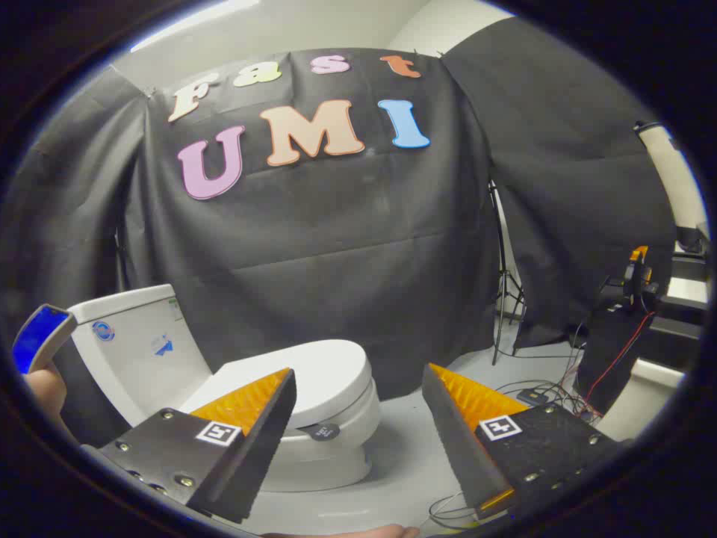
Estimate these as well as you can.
The distance between the camera and the point at x=513, y=332 comes out to 45 inches.
The distance between the camera and the point at x=237, y=308 comes out to 31 inches.
The distance between the camera and the point at x=220, y=304 comes out to 31 inches.
The distance between the camera and the point at x=352, y=314 comes out to 33 inches.
The distance between the camera and the point at x=346, y=107 comes out to 31 inches.
The distance between the camera and the point at x=320, y=216 comes out to 32 inches.
The camera sees the point at x=191, y=227 at a depth of 30 inches.
